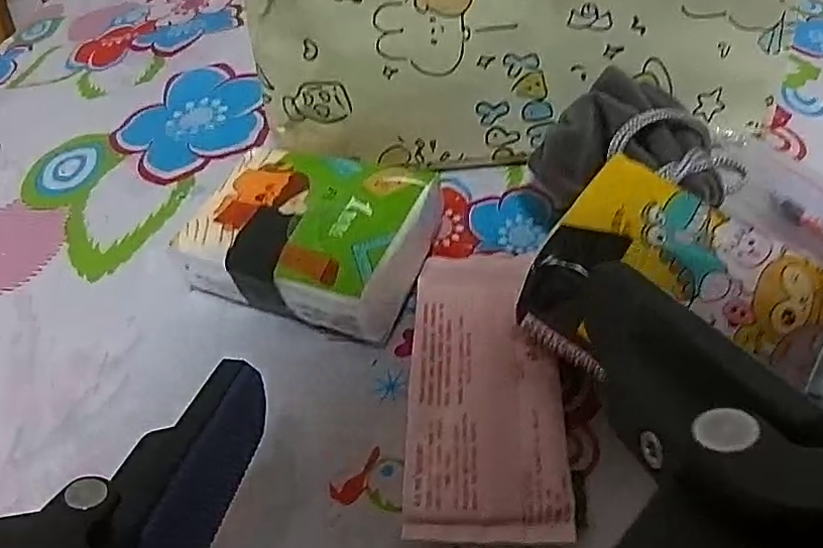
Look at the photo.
the small colourful tissue pack at column 320, row 241 depth (from camera): 168 millimetres
the yellow cartoon-print fabric basket depth (from camera): 185 millimetres
the pink packet depth (from camera): 137 millimetres
object width the pink packet: 38 millimetres
